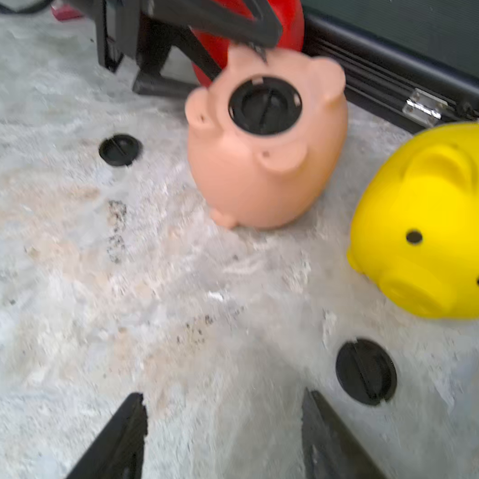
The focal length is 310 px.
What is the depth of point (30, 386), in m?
0.186
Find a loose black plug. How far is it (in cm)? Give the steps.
Location: (365, 378)
Edges: (338, 381), (393, 363)
Size in pixels = √((393 − 338)² + (381 − 363)²) = 58 px
Actual size ≈ 3.8 cm
Depth = focal length × actual size / size in pixels = 310 × 3.8 / 58 = 20.3 cm
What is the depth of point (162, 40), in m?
0.238
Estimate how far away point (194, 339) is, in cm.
20.4
